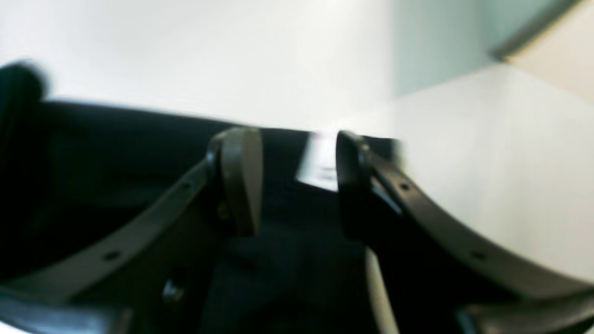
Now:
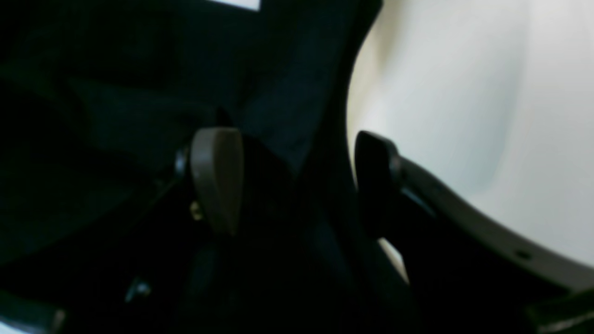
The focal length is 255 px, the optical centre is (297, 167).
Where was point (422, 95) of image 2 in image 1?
hidden
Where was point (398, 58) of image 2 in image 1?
hidden
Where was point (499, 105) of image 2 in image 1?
hidden
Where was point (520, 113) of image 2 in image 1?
hidden
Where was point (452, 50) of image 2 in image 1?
hidden
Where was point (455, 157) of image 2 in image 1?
hidden
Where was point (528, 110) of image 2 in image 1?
hidden
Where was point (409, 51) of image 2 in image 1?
hidden
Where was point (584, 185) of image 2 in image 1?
hidden
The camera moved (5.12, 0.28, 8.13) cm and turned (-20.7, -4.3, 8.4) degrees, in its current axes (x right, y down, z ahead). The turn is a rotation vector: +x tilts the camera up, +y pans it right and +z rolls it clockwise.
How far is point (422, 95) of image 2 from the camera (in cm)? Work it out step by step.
Same point in image 1: hidden, so can't triangulate
Estimated depth ≈ 12.4 cm
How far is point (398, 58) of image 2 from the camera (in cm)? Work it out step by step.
Same point in image 1: hidden, so can't triangulate
Estimated depth ≈ 12.1 cm
